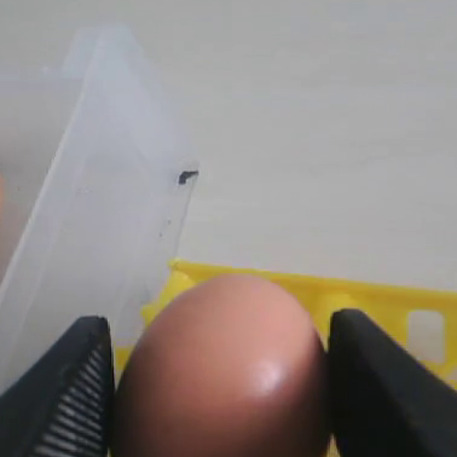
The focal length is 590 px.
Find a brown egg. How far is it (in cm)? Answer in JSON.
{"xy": [221, 417], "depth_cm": 9.5}
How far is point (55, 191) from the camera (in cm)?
15.9
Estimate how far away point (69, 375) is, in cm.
9.2
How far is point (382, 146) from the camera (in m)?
0.222
